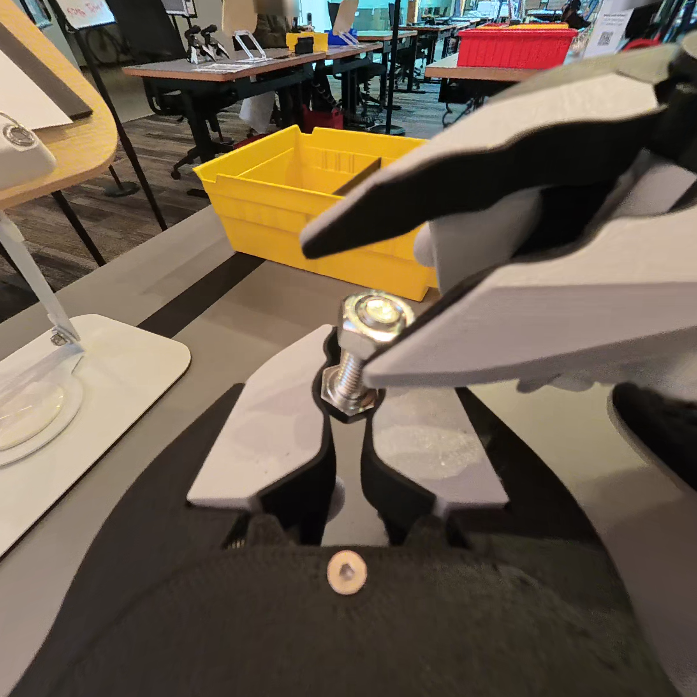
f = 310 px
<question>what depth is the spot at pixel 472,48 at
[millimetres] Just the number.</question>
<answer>1285</answer>
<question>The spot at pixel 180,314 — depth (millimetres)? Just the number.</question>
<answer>339</answer>
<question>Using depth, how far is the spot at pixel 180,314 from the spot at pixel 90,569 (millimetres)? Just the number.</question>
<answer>327</answer>
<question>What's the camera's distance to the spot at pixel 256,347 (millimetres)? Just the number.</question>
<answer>305</answer>
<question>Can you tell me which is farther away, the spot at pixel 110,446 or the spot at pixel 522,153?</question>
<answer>spot at pixel 110,446</answer>
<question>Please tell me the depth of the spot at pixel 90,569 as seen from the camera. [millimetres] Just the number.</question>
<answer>52</answer>
